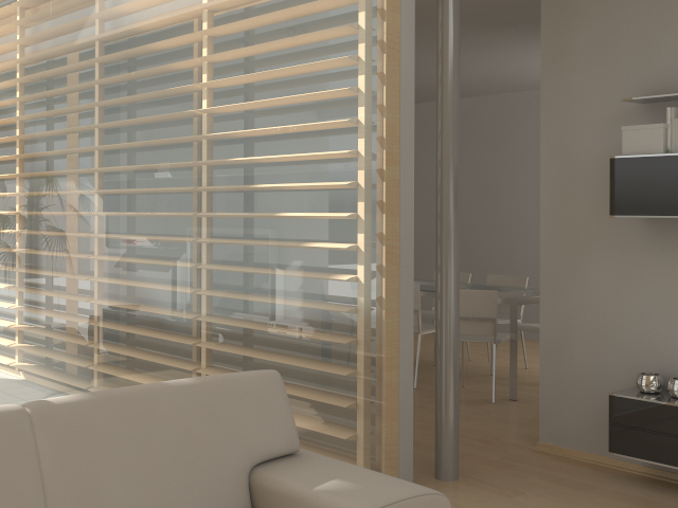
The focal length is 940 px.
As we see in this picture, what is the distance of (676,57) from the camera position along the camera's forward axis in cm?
477

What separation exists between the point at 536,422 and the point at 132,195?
11.7ft

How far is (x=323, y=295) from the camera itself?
431 cm

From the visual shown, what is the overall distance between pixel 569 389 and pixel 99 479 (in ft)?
11.0

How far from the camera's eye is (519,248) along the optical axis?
33.7 feet

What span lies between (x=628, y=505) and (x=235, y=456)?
2.36m

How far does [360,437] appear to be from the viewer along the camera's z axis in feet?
14.7

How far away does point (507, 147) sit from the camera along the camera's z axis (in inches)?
408

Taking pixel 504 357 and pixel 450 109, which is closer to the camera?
pixel 450 109

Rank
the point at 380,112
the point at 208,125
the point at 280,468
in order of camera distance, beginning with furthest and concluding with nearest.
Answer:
the point at 380,112 > the point at 208,125 > the point at 280,468

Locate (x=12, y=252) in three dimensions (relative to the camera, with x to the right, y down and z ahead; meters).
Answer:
(-1.16, -0.01, 3.34)

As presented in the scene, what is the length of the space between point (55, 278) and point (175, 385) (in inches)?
32.9

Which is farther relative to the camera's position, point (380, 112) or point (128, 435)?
point (380, 112)

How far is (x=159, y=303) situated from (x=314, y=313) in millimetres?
806

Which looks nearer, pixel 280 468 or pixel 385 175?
pixel 280 468

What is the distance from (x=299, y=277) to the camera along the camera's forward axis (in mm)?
4210

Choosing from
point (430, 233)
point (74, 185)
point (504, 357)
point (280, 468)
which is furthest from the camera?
point (430, 233)

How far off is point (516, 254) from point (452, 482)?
5769 millimetres

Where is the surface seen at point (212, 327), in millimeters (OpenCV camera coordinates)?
(-525, 304, 3914)

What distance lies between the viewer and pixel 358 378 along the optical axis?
4.47 m

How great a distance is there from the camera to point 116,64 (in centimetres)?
357

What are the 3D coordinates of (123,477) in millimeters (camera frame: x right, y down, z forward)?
(-603, 626, 2659)

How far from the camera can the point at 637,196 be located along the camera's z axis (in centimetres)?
464
